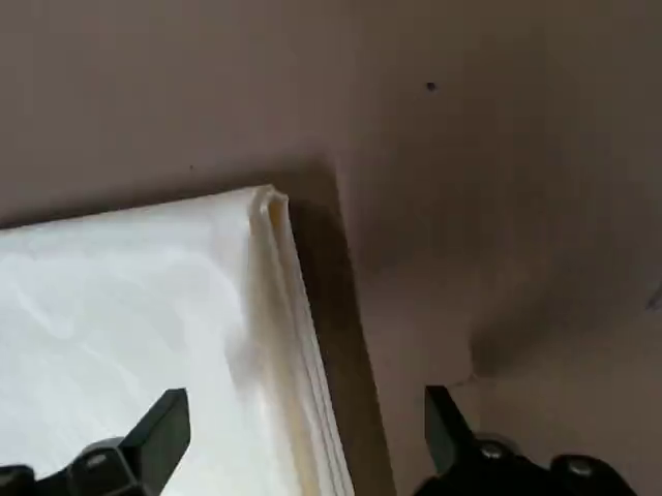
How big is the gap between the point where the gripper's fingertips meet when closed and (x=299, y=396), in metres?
0.010

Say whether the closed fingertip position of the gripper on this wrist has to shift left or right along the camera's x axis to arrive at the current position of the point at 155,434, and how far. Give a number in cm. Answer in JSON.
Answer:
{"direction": "left", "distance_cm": 4.2}

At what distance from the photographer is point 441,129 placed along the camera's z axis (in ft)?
0.443

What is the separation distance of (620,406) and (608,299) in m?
0.042

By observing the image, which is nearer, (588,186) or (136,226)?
(588,186)

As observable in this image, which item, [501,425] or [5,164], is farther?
[5,164]

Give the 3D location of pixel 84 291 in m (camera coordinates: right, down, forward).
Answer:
(-0.119, 0.020, 0.191)

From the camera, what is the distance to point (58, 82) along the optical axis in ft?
0.593

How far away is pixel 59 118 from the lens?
0.612 feet

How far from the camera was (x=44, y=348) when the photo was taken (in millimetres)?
224

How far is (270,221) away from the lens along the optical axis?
0.150m

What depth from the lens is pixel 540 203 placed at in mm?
132

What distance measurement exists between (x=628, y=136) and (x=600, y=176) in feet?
0.042

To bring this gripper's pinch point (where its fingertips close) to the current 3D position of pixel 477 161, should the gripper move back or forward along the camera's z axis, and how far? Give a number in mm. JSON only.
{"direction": "back", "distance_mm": 21}

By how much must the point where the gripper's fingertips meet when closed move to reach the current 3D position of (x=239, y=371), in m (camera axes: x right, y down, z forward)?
(-0.031, -0.003, 0.012)

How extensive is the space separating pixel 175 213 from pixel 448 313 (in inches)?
4.39

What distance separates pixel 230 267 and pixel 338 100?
0.072 meters

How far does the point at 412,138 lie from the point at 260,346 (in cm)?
9.6

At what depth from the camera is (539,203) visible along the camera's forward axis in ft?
0.433

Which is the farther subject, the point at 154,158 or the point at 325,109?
the point at 154,158

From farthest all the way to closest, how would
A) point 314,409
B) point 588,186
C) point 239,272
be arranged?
point 314,409, point 239,272, point 588,186

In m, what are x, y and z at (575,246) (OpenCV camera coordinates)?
(0.081, -0.001, 0.132)

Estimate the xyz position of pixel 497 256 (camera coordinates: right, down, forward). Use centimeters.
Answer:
(5.8, 0.2, 14.1)

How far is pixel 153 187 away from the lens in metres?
0.181

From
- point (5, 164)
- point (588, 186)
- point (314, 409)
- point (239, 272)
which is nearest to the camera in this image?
point (588, 186)

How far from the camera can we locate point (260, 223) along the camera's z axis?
0.144 metres

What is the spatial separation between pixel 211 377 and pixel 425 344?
0.314ft
